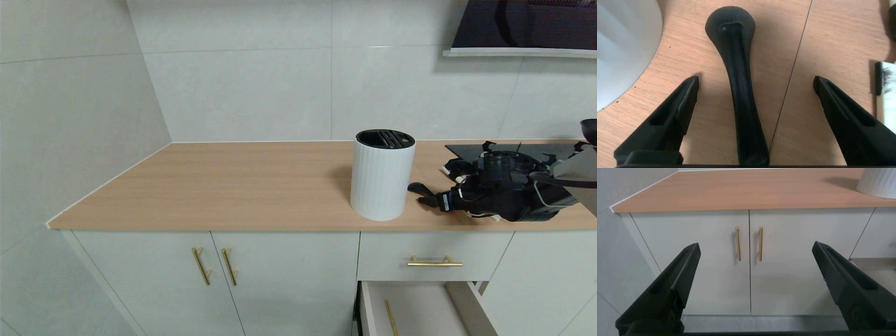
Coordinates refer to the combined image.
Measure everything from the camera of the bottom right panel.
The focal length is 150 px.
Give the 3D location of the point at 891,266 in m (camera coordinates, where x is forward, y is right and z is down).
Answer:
(0.639, 0.617, 0.052)

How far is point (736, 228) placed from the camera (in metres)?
0.490

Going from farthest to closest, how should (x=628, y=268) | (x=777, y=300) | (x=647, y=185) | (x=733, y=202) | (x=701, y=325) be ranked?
1. (x=701, y=325)
2. (x=777, y=300)
3. (x=647, y=185)
4. (x=628, y=268)
5. (x=733, y=202)

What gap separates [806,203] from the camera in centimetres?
45.4

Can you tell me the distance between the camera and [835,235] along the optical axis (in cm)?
53.0

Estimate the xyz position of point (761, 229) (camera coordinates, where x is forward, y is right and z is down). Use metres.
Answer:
(0.497, 0.049, -0.080)

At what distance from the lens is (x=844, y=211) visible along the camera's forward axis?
1.554ft

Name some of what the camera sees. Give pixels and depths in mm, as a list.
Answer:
- cupboard doors (746, 261): 618 mm

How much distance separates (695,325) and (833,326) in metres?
0.840

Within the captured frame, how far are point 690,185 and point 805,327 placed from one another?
0.976 m

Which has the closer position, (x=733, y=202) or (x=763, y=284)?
(x=733, y=202)

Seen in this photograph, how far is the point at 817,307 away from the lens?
0.831 m

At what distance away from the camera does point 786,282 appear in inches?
27.48

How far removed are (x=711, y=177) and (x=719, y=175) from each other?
2.23 inches

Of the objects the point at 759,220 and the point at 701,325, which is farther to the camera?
the point at 701,325

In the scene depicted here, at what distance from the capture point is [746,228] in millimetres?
520

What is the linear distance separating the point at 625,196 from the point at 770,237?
1.732 feet

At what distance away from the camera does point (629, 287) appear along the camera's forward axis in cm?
54.6
